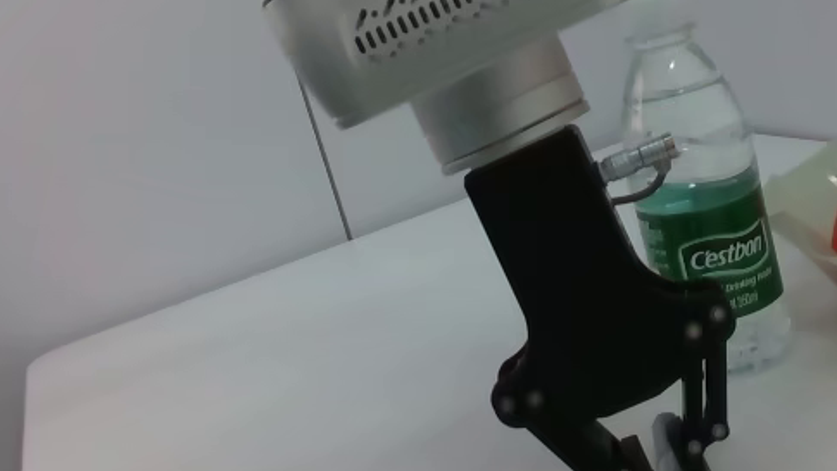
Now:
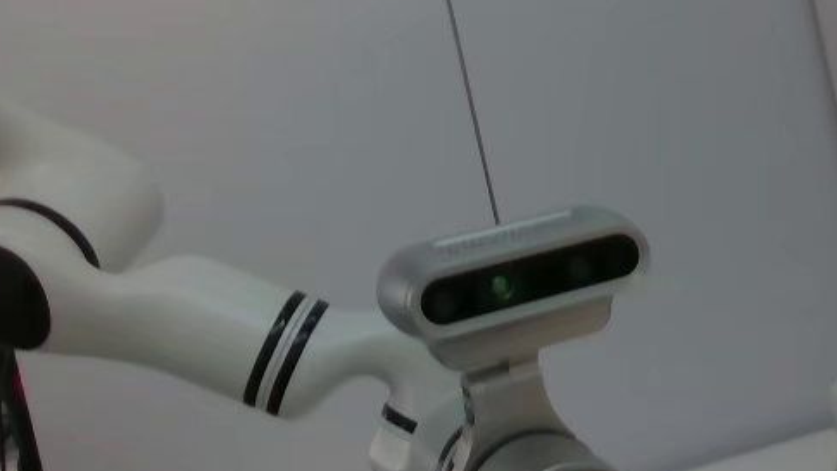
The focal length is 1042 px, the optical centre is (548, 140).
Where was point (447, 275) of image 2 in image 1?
moved
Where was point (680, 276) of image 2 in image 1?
hidden
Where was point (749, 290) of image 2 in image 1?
hidden
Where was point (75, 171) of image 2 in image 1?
out of view
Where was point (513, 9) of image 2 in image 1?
out of view
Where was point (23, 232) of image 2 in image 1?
out of view
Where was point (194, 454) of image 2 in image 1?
out of view
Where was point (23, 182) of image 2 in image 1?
out of view
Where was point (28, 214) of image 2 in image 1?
out of view
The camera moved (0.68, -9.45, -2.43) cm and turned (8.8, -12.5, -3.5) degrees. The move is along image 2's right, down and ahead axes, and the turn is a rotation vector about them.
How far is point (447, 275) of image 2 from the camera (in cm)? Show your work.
Match in image 1: it moved, so can't triangulate
Estimated depth: about 34.0 cm
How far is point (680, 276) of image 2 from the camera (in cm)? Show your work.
Match in image 1: hidden, so can't triangulate
Estimated depth: about 95.5 cm
